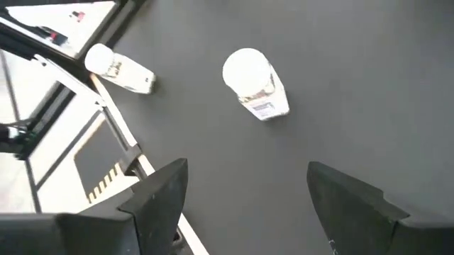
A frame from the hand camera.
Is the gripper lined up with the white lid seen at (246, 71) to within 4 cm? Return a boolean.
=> True
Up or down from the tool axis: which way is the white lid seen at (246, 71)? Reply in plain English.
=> In gripper coordinates, the vertical direction toward the white lid seen at (246, 71) is up.
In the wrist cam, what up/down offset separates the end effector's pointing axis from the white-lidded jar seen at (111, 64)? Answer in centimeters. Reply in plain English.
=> Measured in the wrist cam image, the white-lidded jar seen at (111, 64)'s vertical distance from the end effector's aim line is 2.4 cm up.
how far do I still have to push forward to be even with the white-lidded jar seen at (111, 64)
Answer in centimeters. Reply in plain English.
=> Moving straight along its axis, the tool tip reaches the level of the white-lidded jar seen at (111, 64) after 27.2 cm.
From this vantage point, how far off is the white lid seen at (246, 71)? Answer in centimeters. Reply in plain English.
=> The white lid seen at (246, 71) is at a depth of 22.5 cm.
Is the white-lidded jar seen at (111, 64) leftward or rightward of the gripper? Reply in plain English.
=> Compared with the jaws, the white-lidded jar seen at (111, 64) is off to the left.
